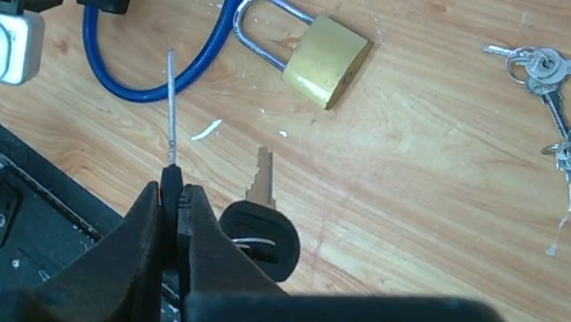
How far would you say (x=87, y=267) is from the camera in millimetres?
87

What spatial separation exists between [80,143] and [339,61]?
0.284 meters

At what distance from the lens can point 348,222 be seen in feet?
1.331

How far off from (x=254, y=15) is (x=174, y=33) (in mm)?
82

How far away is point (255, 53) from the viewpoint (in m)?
0.437

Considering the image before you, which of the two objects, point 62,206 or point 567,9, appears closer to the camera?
point 567,9

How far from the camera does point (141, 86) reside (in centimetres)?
49.7

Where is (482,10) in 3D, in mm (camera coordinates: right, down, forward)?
(125, -97, 371)

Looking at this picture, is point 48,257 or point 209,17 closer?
point 209,17

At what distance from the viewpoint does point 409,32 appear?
391mm

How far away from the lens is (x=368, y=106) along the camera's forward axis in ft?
1.318

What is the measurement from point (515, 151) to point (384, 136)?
80mm

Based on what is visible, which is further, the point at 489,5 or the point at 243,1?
the point at 243,1

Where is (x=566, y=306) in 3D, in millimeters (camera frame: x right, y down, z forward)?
(158, 82, 348)

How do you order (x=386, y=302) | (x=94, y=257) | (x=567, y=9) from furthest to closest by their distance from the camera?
1. (x=567, y=9)
2. (x=94, y=257)
3. (x=386, y=302)

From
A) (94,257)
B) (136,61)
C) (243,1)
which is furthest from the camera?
(136,61)

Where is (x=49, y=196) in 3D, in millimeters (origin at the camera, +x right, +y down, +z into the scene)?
(-249, 38, 555)

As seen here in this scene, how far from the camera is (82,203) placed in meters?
0.532

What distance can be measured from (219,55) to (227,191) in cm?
11.4

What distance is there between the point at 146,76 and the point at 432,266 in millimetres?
289

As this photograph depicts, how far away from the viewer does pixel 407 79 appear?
390 millimetres

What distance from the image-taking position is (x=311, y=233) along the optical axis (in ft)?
1.371
